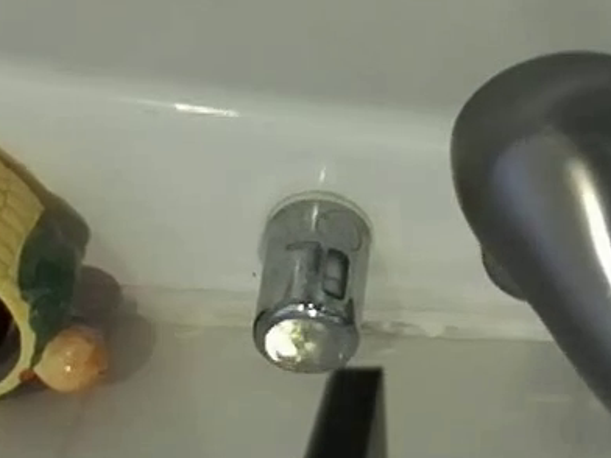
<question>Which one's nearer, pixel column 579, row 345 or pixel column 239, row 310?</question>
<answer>Pixel column 579, row 345</answer>
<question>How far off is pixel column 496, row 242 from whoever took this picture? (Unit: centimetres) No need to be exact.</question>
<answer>23 centimeters</answer>
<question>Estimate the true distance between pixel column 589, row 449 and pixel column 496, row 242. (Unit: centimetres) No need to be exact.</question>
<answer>27 centimeters</answer>
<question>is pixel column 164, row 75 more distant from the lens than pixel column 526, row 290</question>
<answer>Yes</answer>
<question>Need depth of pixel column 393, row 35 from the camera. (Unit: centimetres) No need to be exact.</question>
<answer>49 centimeters</answer>
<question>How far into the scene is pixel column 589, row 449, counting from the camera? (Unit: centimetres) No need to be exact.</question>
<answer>47 centimeters</answer>
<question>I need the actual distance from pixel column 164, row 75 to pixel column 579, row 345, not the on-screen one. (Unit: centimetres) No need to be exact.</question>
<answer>27 centimeters</answer>
